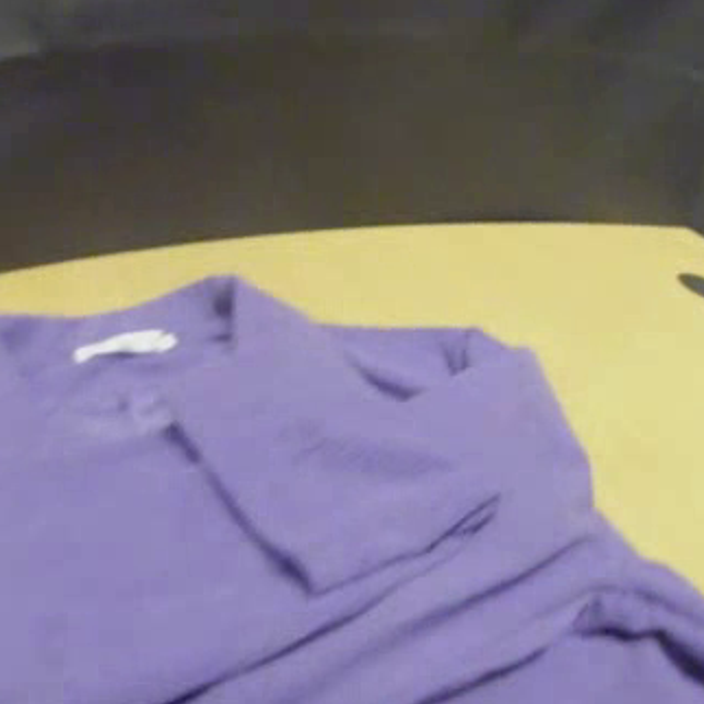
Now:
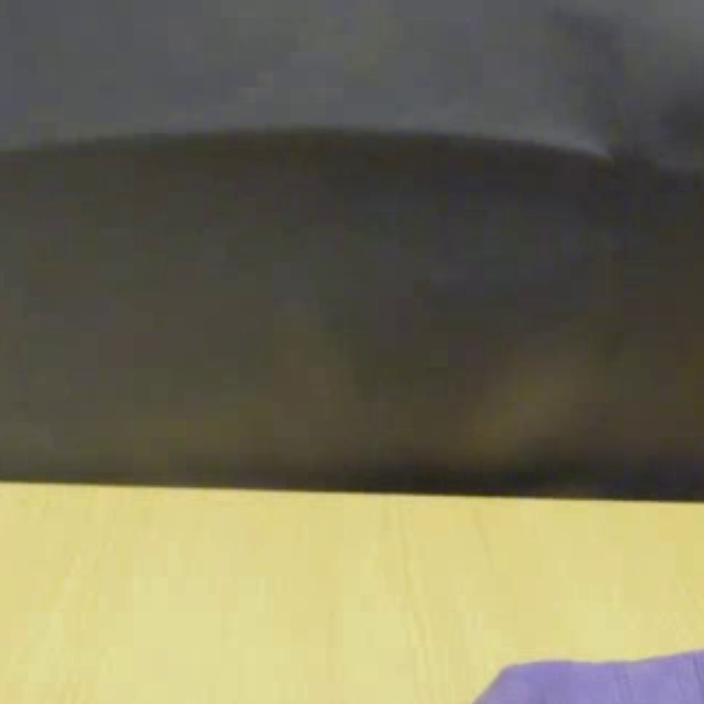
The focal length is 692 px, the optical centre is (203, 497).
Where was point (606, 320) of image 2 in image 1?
[71, 144]
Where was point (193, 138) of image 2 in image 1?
out of view
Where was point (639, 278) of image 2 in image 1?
[85, 114]
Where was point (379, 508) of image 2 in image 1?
out of view
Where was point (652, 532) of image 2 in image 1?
[152, 268]
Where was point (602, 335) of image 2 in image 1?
[71, 154]
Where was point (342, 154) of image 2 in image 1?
out of view
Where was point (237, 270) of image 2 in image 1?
out of view
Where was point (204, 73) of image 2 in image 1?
out of view
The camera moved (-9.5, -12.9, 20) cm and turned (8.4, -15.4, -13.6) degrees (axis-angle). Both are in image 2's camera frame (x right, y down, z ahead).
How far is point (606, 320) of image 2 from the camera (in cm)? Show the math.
Same point in image 1: (71, 144)
Lens distortion: too large to triangulate
Estimated depth ≈ 26.7 cm
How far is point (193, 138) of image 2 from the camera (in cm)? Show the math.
Same point in image 1: out of view, so can't triangulate
Estimated depth ≈ 25.4 cm
